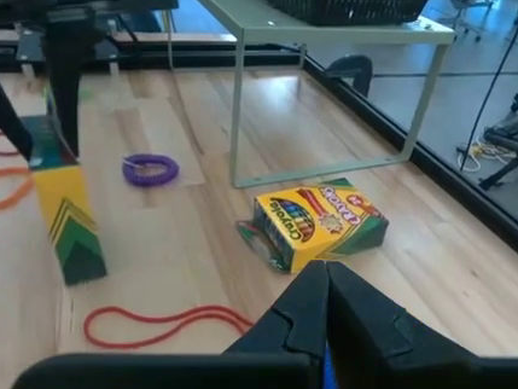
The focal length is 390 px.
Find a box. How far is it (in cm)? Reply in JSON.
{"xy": [319, 220], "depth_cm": 33.0}
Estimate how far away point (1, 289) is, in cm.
26.6
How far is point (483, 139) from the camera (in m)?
2.558
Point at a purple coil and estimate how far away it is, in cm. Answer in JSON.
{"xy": [137, 162], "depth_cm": 39.6}
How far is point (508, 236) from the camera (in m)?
0.384
